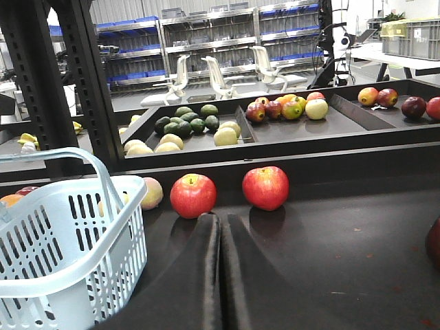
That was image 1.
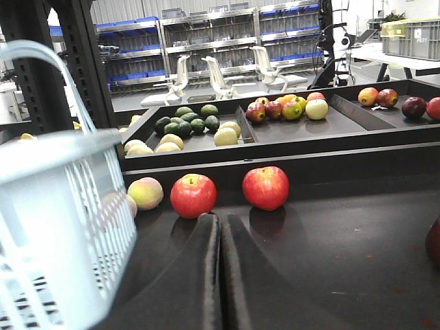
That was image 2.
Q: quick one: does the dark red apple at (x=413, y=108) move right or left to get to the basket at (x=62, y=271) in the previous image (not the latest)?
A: left
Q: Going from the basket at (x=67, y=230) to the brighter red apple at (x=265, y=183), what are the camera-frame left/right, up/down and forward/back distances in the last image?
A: 228 mm right, 9 mm up, 376 mm forward
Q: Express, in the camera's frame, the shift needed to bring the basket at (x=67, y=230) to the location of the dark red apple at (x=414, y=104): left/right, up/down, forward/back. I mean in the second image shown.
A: 788 mm right, 234 mm up, 830 mm forward
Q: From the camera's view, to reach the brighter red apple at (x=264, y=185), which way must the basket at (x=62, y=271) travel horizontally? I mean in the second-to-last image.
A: right
